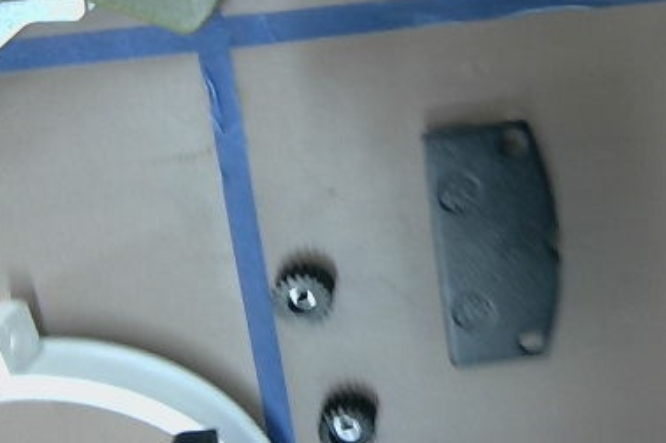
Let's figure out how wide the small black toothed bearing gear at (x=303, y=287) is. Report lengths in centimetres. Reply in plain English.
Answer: 2.0 centimeters wide.
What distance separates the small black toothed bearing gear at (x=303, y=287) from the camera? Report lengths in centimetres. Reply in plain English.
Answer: Around 28.5 centimeters.
